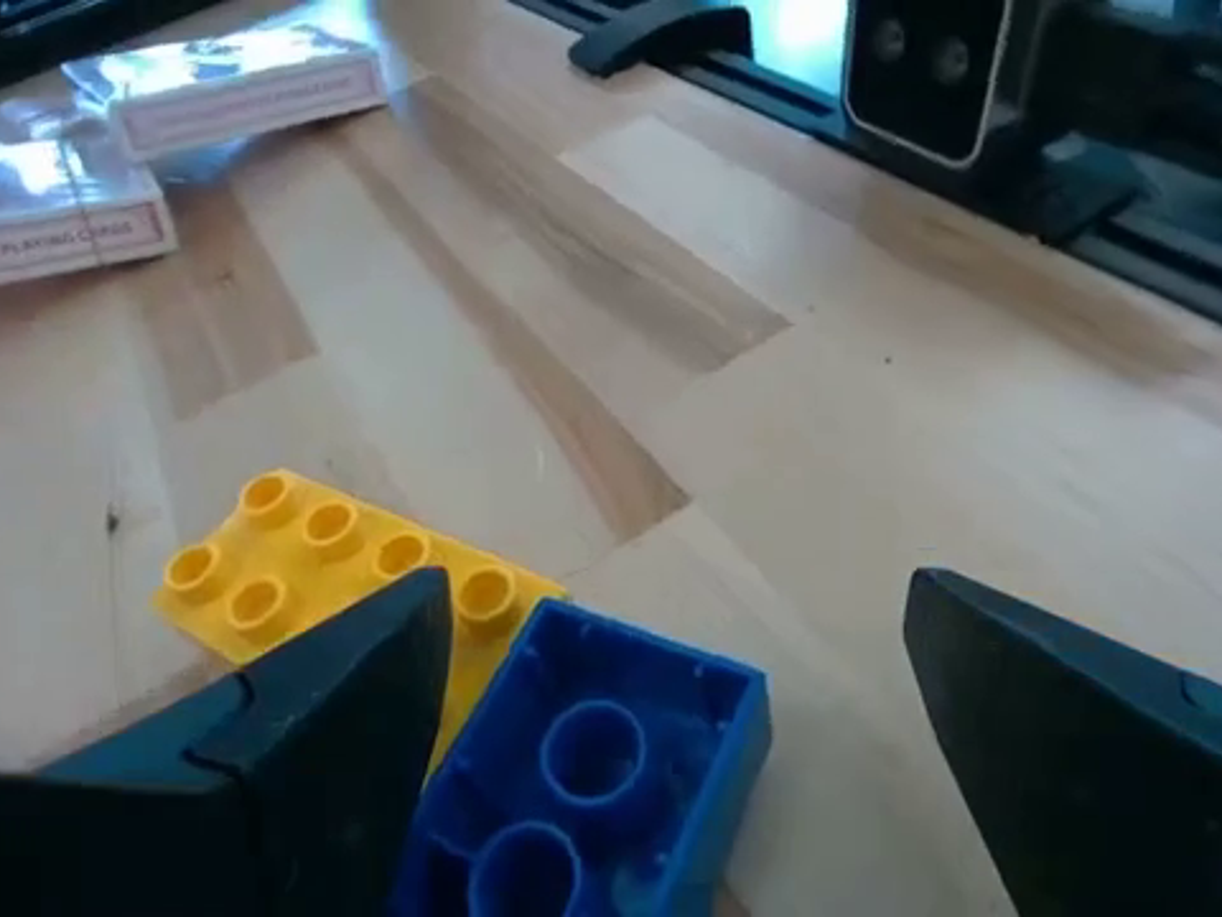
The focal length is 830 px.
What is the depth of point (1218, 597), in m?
0.11
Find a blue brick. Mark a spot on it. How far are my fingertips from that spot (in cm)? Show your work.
Where the fingertips would meet: pixel (693, 610), depth ≈ 11.0 cm
Blue brick: pixel (591, 762), depth ≈ 10.2 cm
Ahead = object depth - fingertip depth = 10.2 - 11.0 = -0.8 cm
Right of the fingertips ≈ -1.3 cm
Down from the fingertips ≈ 1.8 cm
Total distance = √(ahead² + right² + down²) = √((-0.8)² + (-1.3)² + 1.8²) = 2.4 cm
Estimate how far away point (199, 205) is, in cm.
24.3
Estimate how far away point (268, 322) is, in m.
0.20
